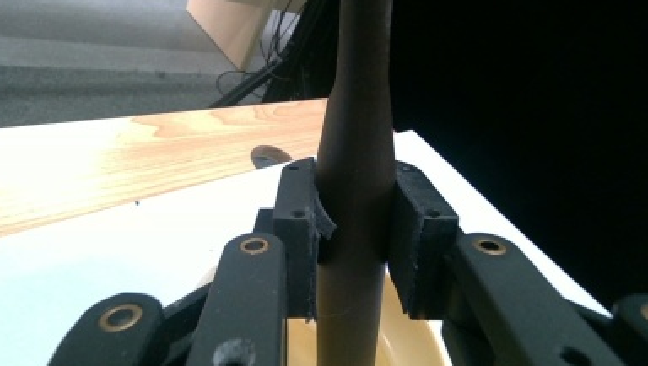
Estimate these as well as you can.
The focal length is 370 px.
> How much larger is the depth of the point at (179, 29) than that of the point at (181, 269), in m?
by 1.603 m
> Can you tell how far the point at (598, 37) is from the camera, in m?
Somewhere near 0.899 m.
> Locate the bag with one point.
I can't find the bag in this picture.
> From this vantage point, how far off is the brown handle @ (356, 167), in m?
I'd estimate 0.087 m.
